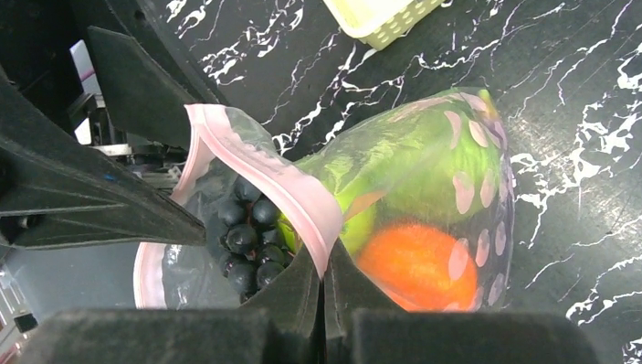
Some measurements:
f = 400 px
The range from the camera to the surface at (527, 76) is 0.375 m.
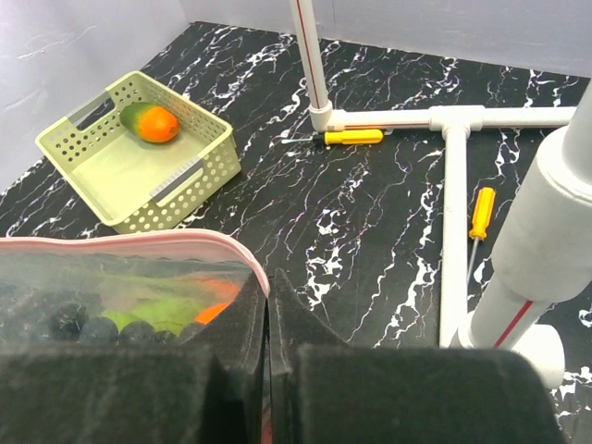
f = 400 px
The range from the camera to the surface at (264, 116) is 0.674 m.
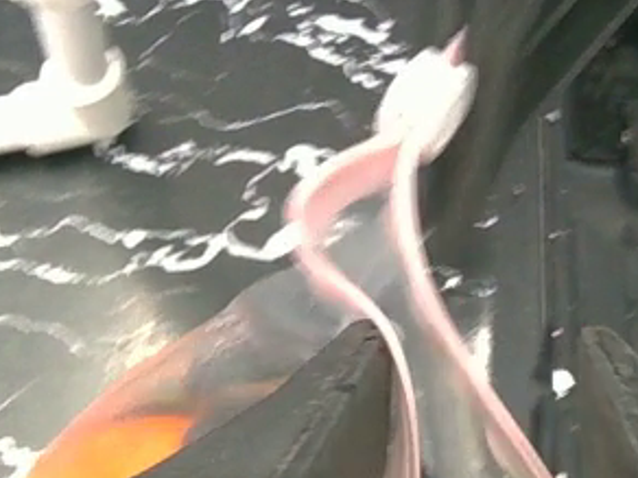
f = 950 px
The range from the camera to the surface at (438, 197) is 0.172 m.
